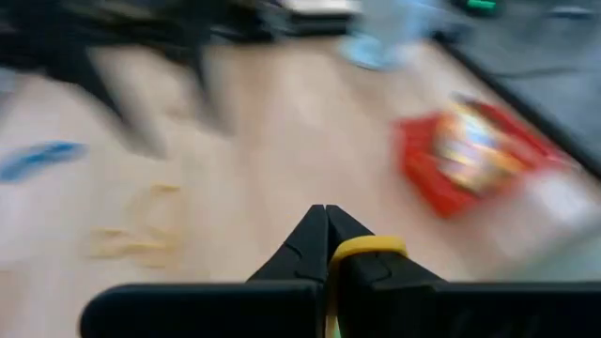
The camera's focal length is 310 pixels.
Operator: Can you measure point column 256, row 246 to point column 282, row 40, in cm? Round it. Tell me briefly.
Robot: The Euclidean distance from point column 256, row 246 to point column 282, row 40 measures 42 cm.
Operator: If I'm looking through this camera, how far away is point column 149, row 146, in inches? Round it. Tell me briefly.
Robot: The range from the camera to point column 149, row 146 is 14 in.
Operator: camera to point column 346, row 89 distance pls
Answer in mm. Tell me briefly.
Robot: From the lens, point column 346, row 89 is about 479 mm away.
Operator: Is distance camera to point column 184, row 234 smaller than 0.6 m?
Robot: yep
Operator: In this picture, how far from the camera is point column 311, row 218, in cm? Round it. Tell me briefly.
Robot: The distance from the camera to point column 311, row 218 is 9 cm.
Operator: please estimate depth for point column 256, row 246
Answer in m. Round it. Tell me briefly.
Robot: The camera sees point column 256, row 246 at a depth of 0.29 m.
